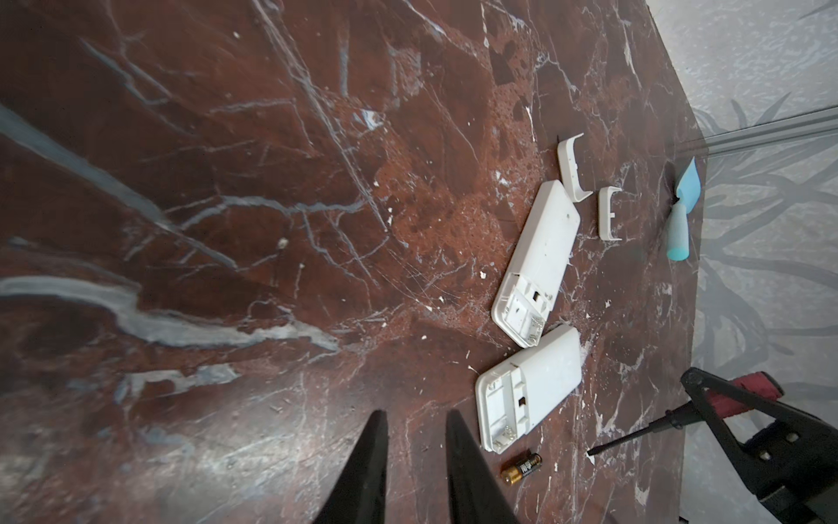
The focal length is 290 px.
How much reach is still needed along the approach axis to get level with the red-handled screwdriver located at (757, 383)? Answer: 11.2 centimeters
how far sideways is the red-handled screwdriver located at (757, 383) from the tool tip Answer: right 28.7 centimeters
